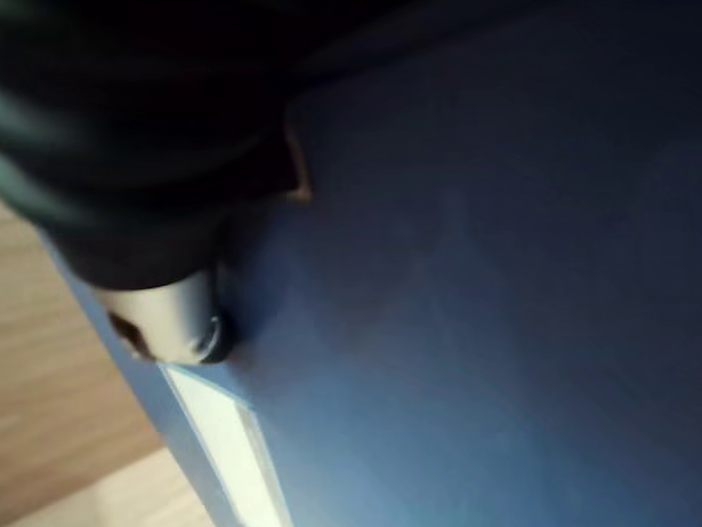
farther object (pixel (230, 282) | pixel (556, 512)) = pixel (230, 282)
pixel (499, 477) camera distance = 84 millimetres
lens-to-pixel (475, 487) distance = 90 millimetres
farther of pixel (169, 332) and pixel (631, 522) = pixel (169, 332)
